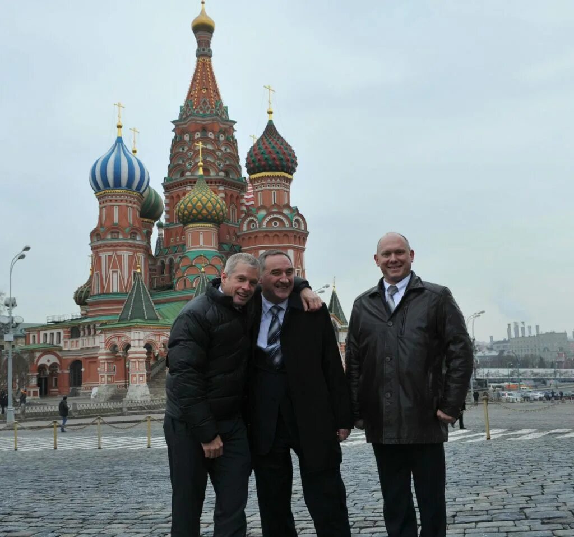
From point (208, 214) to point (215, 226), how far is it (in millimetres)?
1320

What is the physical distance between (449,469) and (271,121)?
51524 mm

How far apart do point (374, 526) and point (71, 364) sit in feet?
160

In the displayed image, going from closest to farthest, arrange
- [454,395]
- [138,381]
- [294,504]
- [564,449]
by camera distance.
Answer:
1. [454,395]
2. [294,504]
3. [564,449]
4. [138,381]

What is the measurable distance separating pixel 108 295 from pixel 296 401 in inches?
1916

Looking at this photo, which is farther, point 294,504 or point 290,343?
point 294,504

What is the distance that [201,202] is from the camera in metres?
52.6

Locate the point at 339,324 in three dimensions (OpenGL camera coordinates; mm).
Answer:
(4030, -4222, -55344)

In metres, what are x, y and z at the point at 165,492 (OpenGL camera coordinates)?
(-1.38, -2.54, -8.27)

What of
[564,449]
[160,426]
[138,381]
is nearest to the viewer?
[564,449]

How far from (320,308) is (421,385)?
33.8 inches

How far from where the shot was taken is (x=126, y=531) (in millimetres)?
6078

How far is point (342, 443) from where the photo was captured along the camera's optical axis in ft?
49.0

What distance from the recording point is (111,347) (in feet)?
144

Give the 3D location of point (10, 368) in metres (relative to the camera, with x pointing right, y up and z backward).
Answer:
(-10.48, -3.79, -27.62)

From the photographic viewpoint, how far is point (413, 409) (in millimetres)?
4777

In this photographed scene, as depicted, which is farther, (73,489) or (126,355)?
(126,355)

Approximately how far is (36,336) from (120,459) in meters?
47.0

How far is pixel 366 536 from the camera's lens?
18.4ft

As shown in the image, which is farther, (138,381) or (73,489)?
(138,381)

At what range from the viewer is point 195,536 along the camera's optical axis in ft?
16.0

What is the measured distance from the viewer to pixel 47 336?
2188 inches

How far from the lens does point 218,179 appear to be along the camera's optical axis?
5912 centimetres
